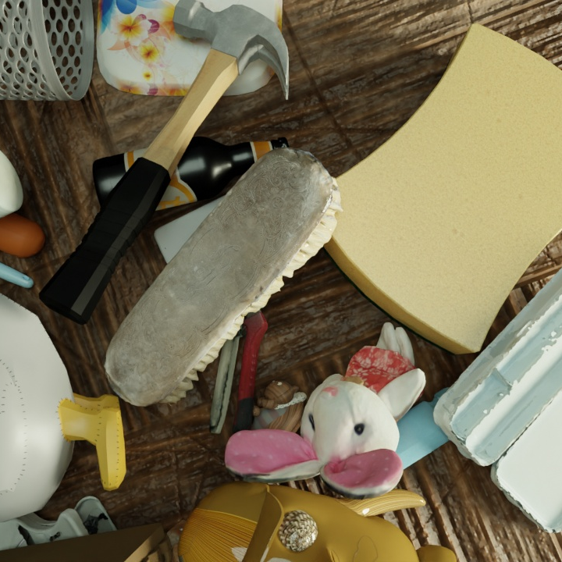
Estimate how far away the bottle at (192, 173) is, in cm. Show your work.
Edges: (94, 186), (288, 145)
Real size parallel to the image plane ≈ 18.6 cm
Size in the image = √((288 − 94)² + (186 − 145)²) = 198 px
Focal length ≈ 720 px
Distance from the camera = focal length × real size / size in the image = 720 × 18.6 / 198 = 67.6 cm
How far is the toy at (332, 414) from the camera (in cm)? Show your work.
Edges: (230, 471), (409, 340)
Real size parallel to the image plane ≈ 18.5 cm
Size in the image = √((409 − 230)² + (471 − 340)²) = 222 px
Distance from the camera = focal length × real size / size in the image = 720 × 18.5 / 222 = 60.0 cm
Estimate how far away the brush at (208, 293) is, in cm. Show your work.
Edges: (324, 166), (115, 393)
Real size parallel to the image plane ≈ 26.7 cm
Size in the image = √((324 − 115)² + (393 − 166)²) = 309 px
Distance from the camera = focal length × real size / size in the image = 720 × 26.7 / 309 = 62.2 cm
